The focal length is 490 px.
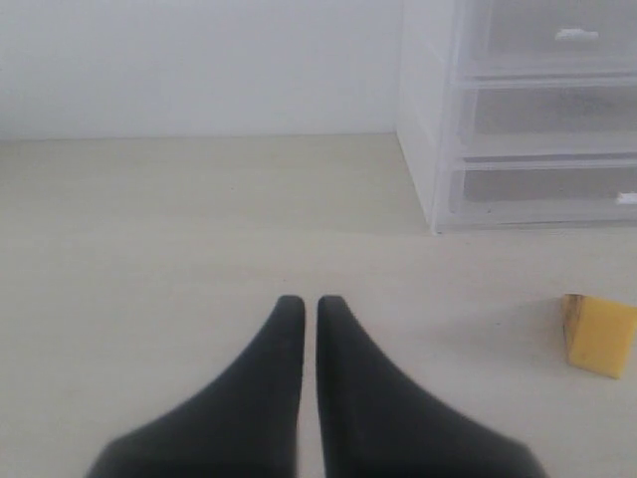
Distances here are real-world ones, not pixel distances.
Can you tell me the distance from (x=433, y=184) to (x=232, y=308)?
8.53 inches

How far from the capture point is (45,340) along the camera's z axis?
0.38 m

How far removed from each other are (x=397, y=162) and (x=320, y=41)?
0.18 metres

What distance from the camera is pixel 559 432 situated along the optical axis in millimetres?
298

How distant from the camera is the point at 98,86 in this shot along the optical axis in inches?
25.94

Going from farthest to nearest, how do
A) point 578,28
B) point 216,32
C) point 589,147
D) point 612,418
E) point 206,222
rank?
1. point 216,32
2. point 206,222
3. point 589,147
4. point 578,28
5. point 612,418

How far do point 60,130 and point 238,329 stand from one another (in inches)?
19.03

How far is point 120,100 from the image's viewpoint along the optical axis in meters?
0.67

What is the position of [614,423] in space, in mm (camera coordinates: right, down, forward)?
(181, 126, 301)

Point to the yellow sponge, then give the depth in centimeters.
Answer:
(599, 336), 32.6 centimeters

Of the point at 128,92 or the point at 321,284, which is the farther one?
the point at 128,92

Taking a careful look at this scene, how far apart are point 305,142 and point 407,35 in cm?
19.0

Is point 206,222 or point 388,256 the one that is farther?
point 206,222

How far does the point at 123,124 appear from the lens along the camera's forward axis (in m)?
0.69

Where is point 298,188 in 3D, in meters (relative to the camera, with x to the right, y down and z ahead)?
(-0.021, -0.033, 0.565)

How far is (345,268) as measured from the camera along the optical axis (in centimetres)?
43.7

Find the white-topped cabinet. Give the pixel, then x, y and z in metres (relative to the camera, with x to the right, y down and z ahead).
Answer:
[428,149], at (0.110, -0.066, 0.482)

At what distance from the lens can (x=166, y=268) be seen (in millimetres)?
446

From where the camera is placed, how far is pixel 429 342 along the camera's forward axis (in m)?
0.36
